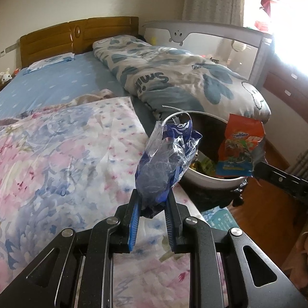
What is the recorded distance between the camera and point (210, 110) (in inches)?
15.42

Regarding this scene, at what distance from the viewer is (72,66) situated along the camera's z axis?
1.039 metres

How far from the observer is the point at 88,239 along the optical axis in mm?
65

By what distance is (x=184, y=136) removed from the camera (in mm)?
133

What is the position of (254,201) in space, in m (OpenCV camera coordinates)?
(0.775, 0.362, 0.925)

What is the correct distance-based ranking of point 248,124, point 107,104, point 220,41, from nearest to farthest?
1. point 248,124
2. point 107,104
3. point 220,41

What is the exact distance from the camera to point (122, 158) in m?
0.244

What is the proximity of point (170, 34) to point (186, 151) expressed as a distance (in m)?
1.621

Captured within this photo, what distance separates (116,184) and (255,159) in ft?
0.613

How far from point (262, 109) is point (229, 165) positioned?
0.503m

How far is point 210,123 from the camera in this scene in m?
0.353

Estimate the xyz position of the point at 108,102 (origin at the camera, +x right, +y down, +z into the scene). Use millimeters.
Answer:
(-125, -144, 384)

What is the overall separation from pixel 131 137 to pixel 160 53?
914 millimetres

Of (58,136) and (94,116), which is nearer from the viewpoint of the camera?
(58,136)

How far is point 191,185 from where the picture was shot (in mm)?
225

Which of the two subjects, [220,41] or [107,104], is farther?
[220,41]

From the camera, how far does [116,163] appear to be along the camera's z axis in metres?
0.234

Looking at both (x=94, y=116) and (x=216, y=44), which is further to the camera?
(x=216, y=44)

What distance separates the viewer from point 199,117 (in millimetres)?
348

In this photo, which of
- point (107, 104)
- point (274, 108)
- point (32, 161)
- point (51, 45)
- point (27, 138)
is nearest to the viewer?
point (32, 161)

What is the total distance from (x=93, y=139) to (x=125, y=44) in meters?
1.691

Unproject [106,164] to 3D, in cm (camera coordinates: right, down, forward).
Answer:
(-7.6, 1.7, 23.0)

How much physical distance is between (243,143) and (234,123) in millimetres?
29
